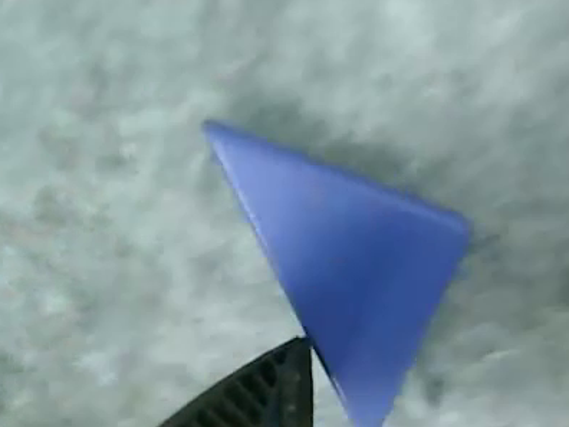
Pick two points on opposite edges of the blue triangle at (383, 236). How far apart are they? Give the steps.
True size ≈ 3.3 cm
Edge pixels: (284, 287), (440, 208)
Size in the image = √((440 − 284)² + (287 − 208)²) = 175 px
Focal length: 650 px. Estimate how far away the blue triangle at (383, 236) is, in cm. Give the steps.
Depth = focal length × true size / size in the image = 650 × 3.3 / 175 = 12.3 cm
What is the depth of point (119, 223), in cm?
13.7
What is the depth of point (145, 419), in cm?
15.2
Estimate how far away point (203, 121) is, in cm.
12.9
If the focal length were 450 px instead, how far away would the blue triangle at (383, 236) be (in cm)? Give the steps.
Depth = focal length × true size / size in the image = 450 × 3.3 / 175 = 8.5 cm
